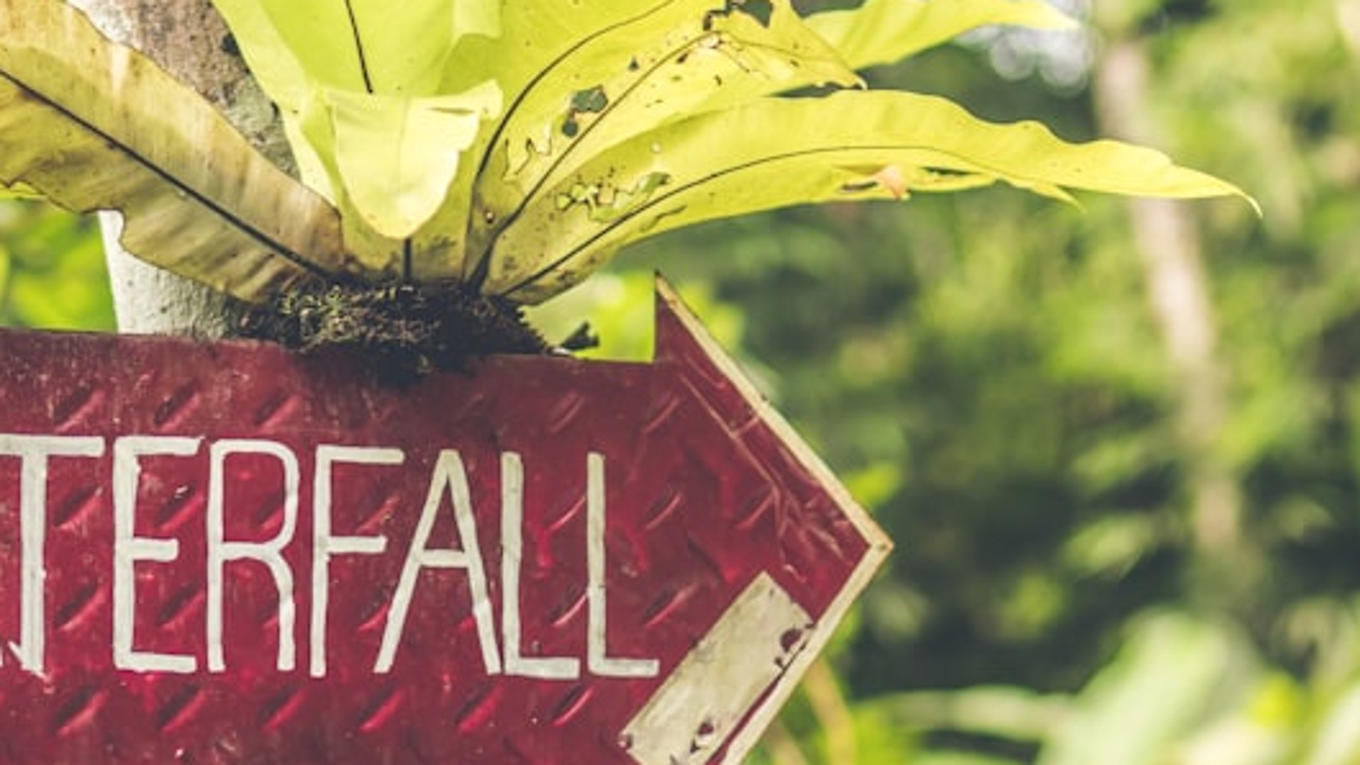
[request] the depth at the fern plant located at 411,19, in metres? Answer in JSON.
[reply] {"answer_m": 1.205}
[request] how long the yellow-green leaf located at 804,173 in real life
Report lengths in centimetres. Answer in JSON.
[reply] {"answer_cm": 38.6}
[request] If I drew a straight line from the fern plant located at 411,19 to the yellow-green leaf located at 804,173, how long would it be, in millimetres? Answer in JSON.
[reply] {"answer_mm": 218}
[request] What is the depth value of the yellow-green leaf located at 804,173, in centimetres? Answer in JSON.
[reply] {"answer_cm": 124.2}
